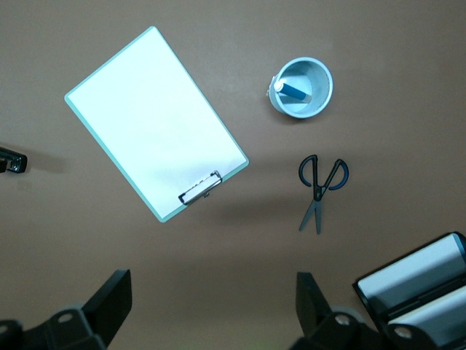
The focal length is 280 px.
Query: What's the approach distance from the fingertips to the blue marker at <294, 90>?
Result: 31.1cm
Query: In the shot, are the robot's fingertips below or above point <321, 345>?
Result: Above
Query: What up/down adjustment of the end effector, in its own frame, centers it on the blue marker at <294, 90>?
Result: 16.3cm up
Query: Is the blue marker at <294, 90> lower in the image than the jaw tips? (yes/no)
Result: No
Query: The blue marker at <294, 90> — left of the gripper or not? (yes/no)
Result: No
